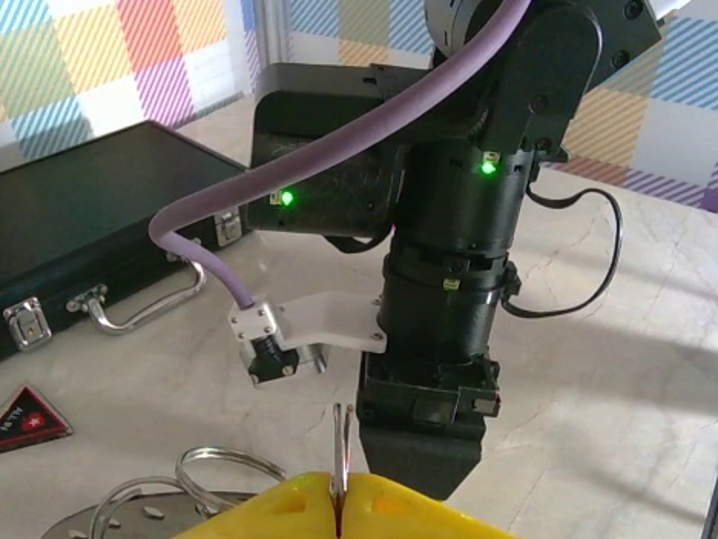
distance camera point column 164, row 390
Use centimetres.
The distance between the camera and point column 164, row 390 comes out to 44.1 centimetres.
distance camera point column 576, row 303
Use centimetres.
The distance between the camera and point column 576, row 303 comes out to 52.2 centimetres.
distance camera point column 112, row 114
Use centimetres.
The distance between the camera and point column 112, row 114 comes out to 77.0 centimetres.
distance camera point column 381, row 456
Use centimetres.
The distance between the camera and point column 381, row 456 comes out to 28.9 centimetres.
